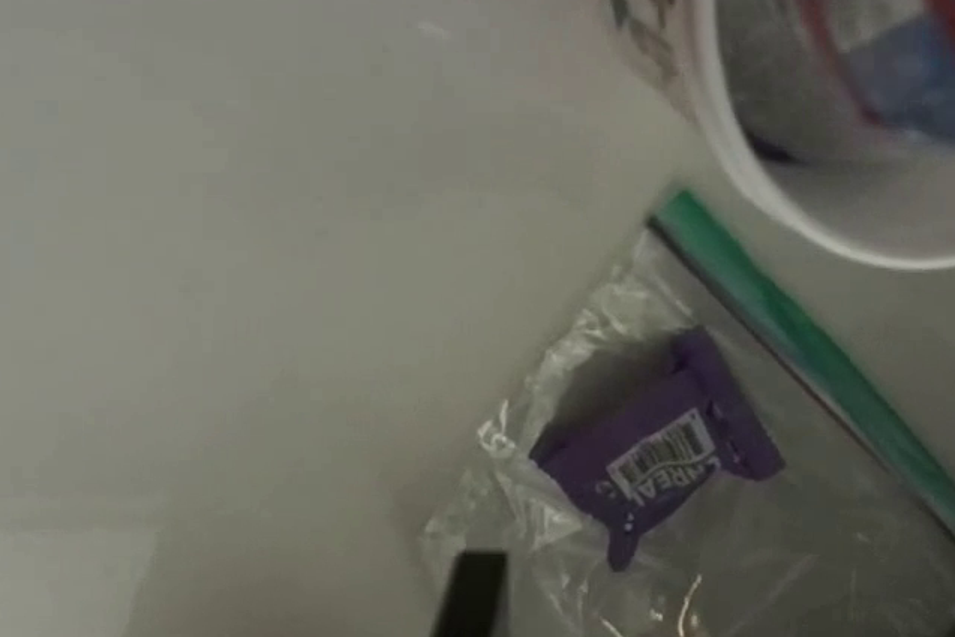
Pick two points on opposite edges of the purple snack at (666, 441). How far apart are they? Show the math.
True size ≈ 5.9 cm
Edge pixels: (571, 501), (743, 394)
Size in pixels = √((743 - 571)² + (501 - 394)²) = 203 px
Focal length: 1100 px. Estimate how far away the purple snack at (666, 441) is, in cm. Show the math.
Depth = focal length · true size / size in pixels = 1100 · 5.9 / 203 = 32.0 cm
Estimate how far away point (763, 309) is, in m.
0.31
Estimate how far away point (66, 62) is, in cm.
25.5
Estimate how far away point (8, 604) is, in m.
0.31
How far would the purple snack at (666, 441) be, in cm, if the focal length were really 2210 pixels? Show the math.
Depth = focal length · true size / size in pixels = 2210 · 5.9 / 203 = 64.2 cm
